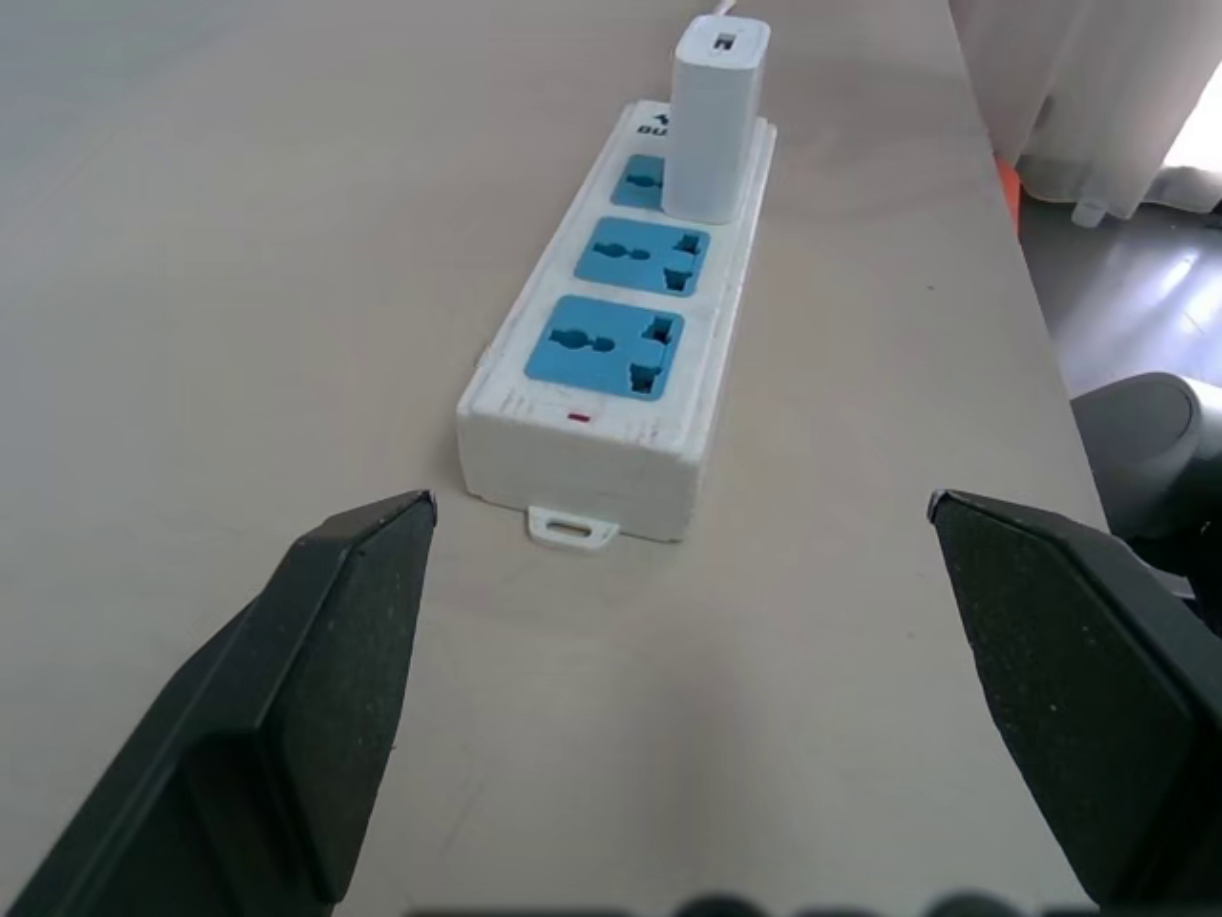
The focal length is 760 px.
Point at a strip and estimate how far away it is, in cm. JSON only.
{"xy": [615, 363], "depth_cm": 18.1}
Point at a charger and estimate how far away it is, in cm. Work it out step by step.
Location: (716, 119)
Edge pixels: (672, 107), (755, 120)
Size in the image = √((755 − 672)² + (120 − 107)²) = 84 px
Physical size ≈ 2.3 cm
Depth = focal length × physical size ÷ size in the image = 760 × 2.3 ÷ 84 = 20.8 cm
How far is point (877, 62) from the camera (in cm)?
39.3
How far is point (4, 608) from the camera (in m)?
0.161
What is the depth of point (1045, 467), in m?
0.203
